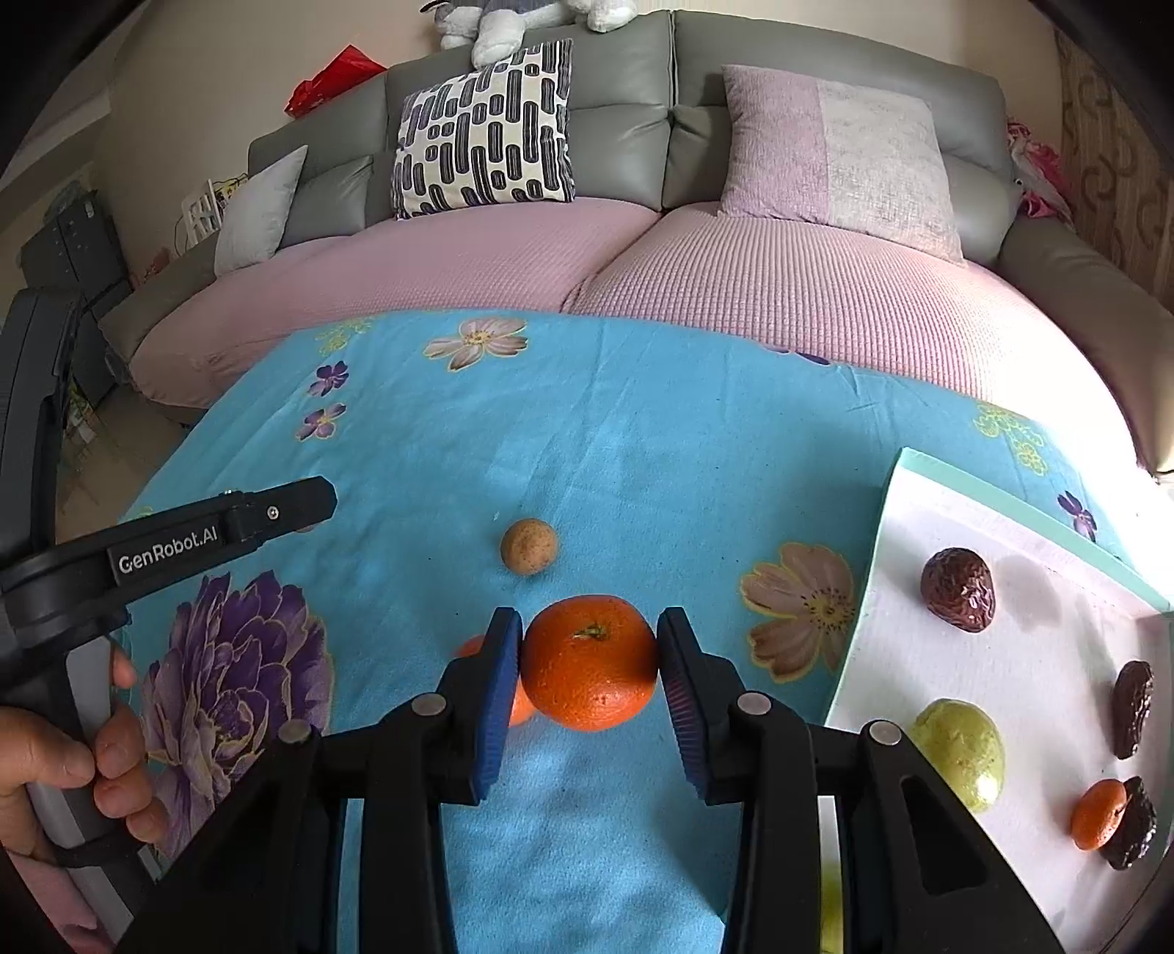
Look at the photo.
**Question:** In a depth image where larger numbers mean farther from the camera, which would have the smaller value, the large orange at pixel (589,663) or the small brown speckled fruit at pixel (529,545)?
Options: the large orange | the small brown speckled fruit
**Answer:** the large orange

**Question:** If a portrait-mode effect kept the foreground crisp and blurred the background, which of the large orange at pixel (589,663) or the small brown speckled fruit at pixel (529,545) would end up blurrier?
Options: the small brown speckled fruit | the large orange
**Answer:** the small brown speckled fruit

